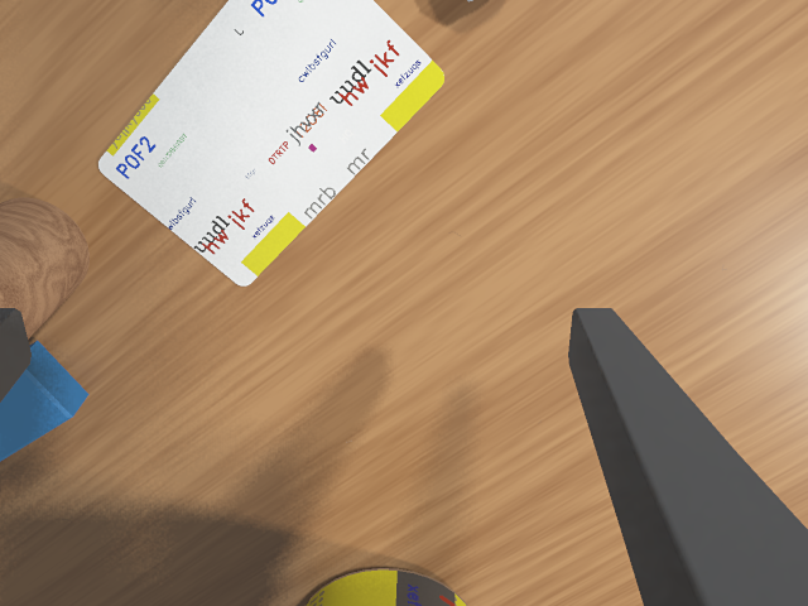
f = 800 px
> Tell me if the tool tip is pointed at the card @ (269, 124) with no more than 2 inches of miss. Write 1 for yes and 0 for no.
1
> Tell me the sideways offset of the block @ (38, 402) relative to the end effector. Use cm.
9.0 centimeters left
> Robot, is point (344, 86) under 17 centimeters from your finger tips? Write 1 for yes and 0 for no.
1
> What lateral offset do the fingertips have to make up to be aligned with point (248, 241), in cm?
2.6 centimeters left
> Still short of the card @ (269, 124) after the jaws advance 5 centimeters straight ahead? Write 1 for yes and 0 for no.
1
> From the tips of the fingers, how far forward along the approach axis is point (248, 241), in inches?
3.2 inches
